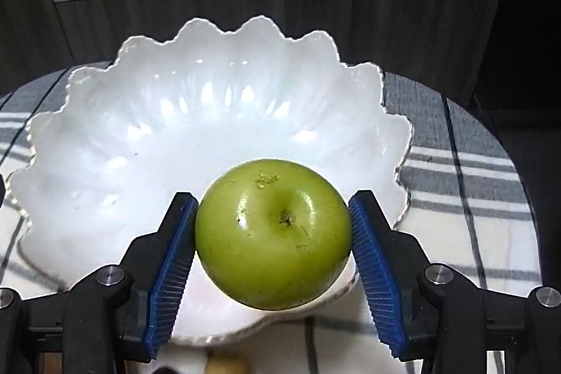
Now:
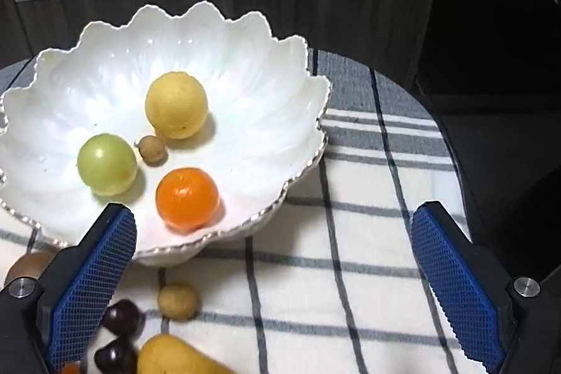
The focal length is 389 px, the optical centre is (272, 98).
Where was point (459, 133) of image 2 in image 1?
[516, 150]
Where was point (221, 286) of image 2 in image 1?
[277, 355]
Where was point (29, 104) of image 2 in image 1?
[60, 131]
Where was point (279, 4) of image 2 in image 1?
[335, 11]
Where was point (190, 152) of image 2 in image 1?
hidden
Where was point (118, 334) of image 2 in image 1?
out of view
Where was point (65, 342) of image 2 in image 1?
on the gripper
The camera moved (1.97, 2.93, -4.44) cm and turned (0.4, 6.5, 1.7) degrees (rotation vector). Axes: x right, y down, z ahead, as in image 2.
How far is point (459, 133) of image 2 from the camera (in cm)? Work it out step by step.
Match in image 1: (516, 150)
Lens distortion: too large to triangulate
Depth ≈ 70.2 cm
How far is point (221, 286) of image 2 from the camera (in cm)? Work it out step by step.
Match in image 1: (277, 355)
Lens distortion: too large to triangulate
Depth ≈ 24.4 cm
